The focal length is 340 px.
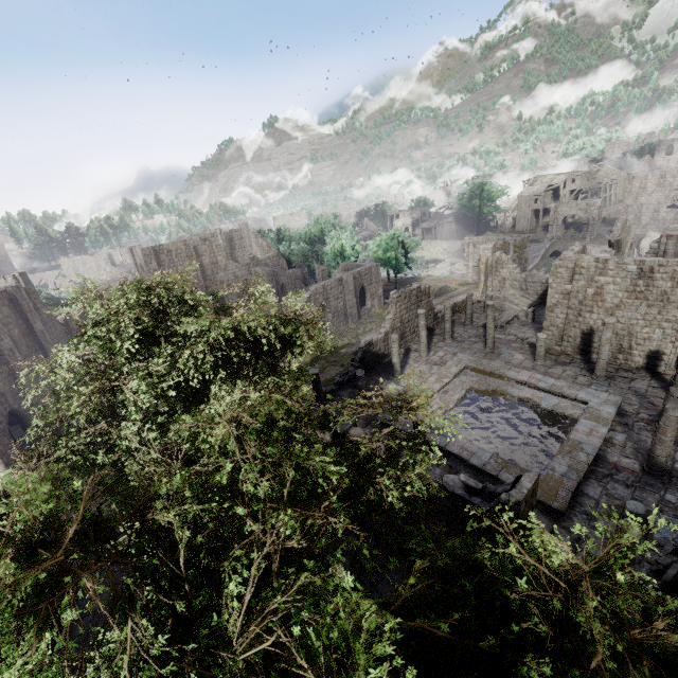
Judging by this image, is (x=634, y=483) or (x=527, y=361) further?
(x=527, y=361)

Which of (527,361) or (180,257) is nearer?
(527,361)

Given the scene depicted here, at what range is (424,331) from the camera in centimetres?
2541

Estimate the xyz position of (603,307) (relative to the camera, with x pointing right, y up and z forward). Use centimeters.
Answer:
(1714, 203, 2198)

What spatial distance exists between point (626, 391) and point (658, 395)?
4.49 ft

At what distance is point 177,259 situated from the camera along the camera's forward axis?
4472 cm

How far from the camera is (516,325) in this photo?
29.6m

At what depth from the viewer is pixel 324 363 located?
32219 millimetres

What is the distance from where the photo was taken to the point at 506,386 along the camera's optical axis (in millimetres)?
22125

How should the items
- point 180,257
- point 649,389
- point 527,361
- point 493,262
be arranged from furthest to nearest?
point 180,257 → point 493,262 → point 527,361 → point 649,389

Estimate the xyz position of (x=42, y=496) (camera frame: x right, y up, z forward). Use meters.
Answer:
(-3.33, -1.77, 3.81)

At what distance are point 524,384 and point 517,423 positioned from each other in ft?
12.2

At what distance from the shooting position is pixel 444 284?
163 feet

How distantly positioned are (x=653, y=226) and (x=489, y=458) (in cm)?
6351

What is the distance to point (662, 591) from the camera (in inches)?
411

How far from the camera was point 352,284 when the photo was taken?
129ft

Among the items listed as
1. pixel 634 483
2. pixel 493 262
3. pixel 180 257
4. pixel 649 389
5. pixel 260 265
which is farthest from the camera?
pixel 260 265

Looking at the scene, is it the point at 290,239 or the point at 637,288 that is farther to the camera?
the point at 290,239

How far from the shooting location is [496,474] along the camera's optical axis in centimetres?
1519

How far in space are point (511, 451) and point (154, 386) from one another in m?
16.3

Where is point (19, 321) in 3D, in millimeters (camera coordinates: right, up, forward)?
(-25940, 1420, 27531)

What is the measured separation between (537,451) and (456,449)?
405 cm

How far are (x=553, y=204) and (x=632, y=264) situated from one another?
53889 mm
